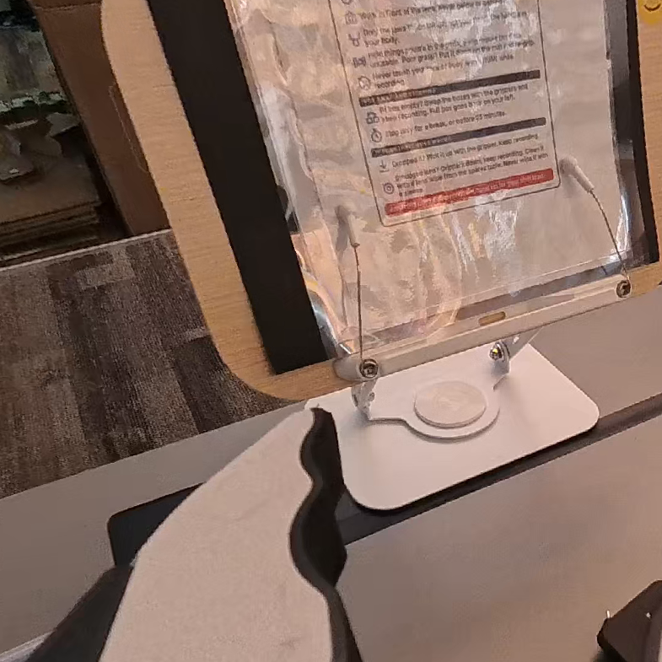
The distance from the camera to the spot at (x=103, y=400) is 79 in.
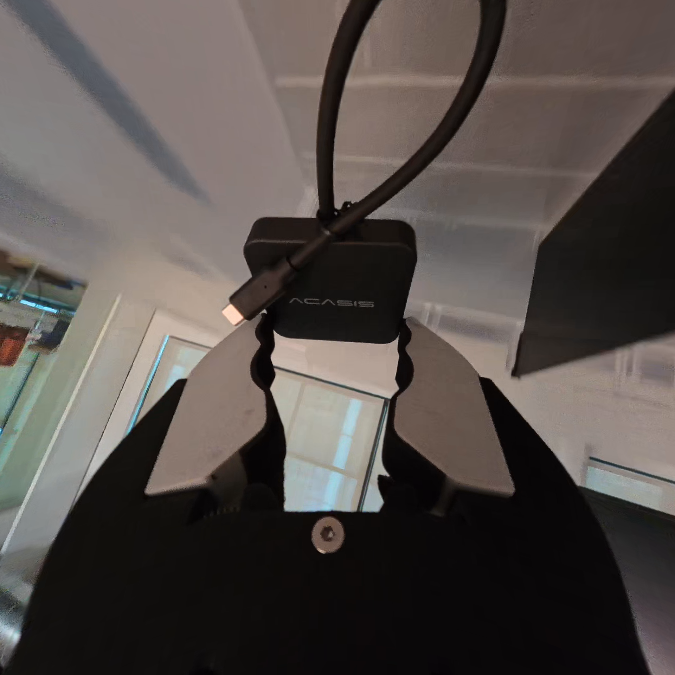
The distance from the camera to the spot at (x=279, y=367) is 105 in.
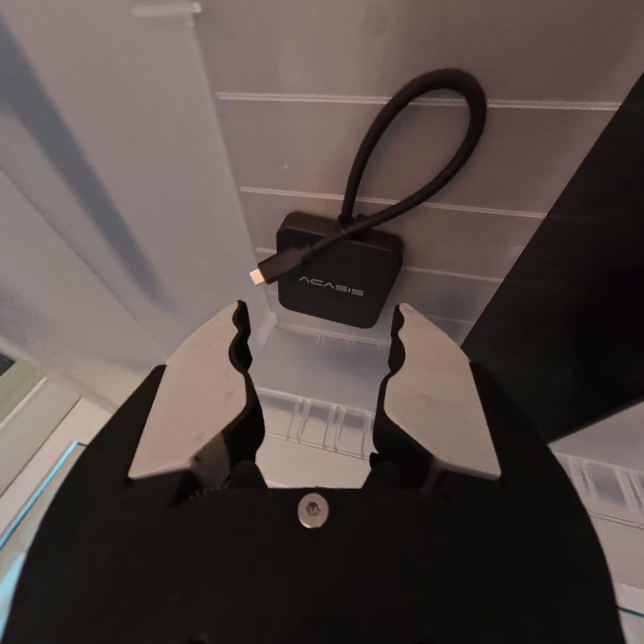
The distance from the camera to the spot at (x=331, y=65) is 3 in.
